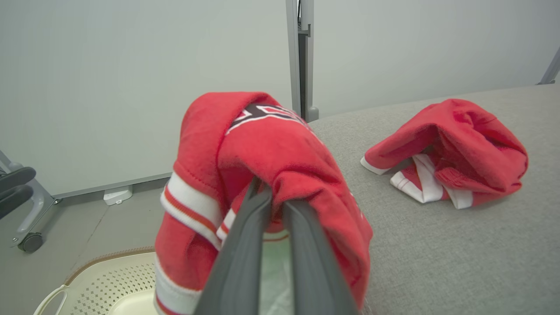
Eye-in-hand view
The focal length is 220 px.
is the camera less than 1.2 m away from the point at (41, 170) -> Yes.
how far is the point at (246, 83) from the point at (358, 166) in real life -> 0.482 m.
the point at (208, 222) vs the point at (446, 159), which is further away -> The point at (446, 159).
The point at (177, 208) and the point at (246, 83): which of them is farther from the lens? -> The point at (246, 83).
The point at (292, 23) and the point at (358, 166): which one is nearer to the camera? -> The point at (358, 166).
